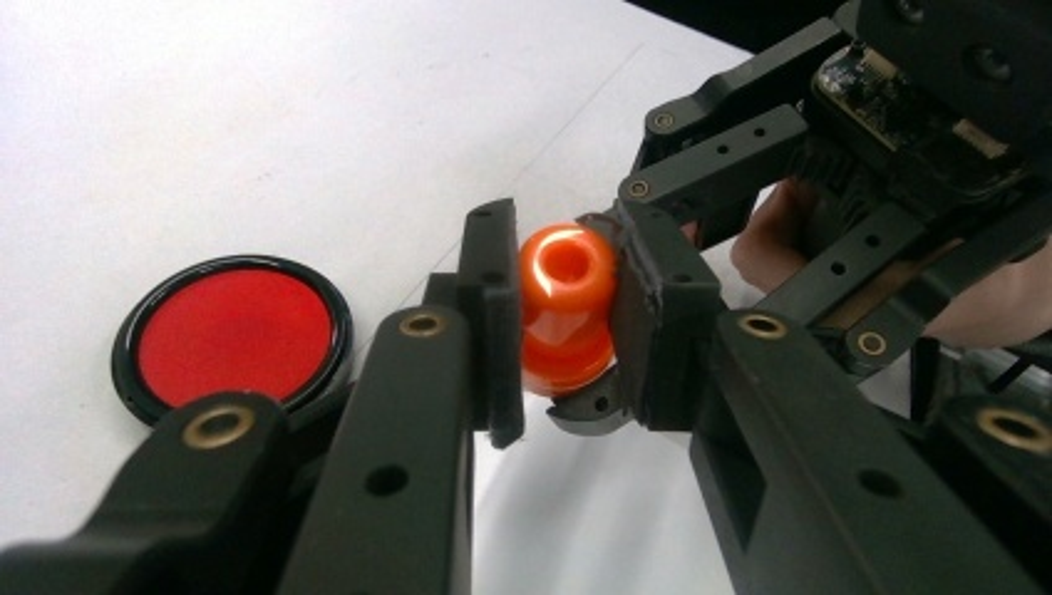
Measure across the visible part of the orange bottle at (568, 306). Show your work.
Actual span ≈ 3.4 cm
Edges: (568, 224), (568, 392)
Apparent span = 392 − 224 = 168 px
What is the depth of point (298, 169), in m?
0.238
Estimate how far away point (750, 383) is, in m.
0.063
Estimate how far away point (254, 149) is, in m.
0.239
